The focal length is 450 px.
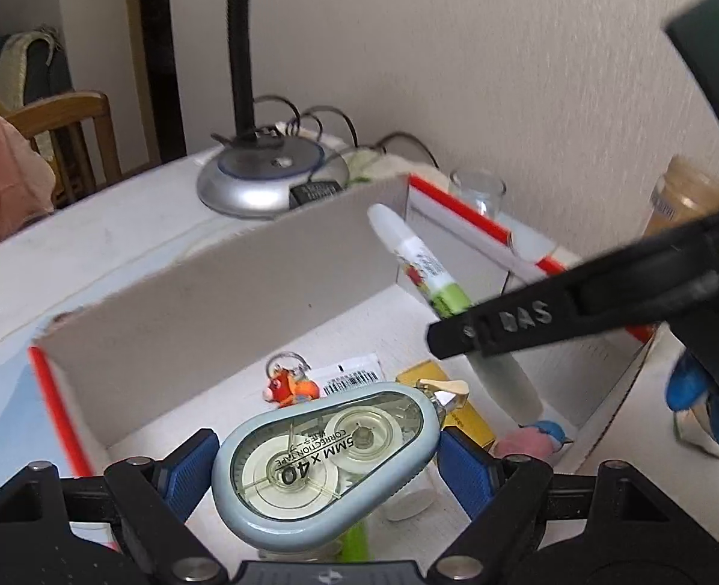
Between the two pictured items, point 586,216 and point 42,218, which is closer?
point 586,216

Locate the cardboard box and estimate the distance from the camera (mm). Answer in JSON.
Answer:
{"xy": [213, 289], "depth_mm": 261}

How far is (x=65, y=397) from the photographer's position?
0.180 metres

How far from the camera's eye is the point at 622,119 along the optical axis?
413mm

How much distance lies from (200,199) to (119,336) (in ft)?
0.994

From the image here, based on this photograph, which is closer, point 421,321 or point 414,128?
point 421,321

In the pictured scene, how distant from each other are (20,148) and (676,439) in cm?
121.6

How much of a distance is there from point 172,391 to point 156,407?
0.016 meters

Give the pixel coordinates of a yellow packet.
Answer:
(462, 415)

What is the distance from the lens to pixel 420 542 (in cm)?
23.1

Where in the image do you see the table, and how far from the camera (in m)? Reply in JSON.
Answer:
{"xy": [33, 289], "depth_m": 0.367}

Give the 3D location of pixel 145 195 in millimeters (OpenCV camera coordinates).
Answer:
(-259, -123, 498)

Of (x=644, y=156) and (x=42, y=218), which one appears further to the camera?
(x=42, y=218)

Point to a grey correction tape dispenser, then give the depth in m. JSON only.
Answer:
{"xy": [327, 463], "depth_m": 0.133}

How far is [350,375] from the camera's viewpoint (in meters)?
0.305

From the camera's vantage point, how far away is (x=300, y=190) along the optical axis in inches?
17.20

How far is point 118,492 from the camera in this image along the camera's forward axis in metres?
0.076

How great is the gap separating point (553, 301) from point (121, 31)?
2108 millimetres

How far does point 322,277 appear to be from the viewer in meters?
0.327

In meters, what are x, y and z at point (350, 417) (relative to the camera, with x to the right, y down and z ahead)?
(-0.003, 0.042, 0.147)

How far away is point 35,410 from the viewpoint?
270 mm

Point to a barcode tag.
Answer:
(354, 376)
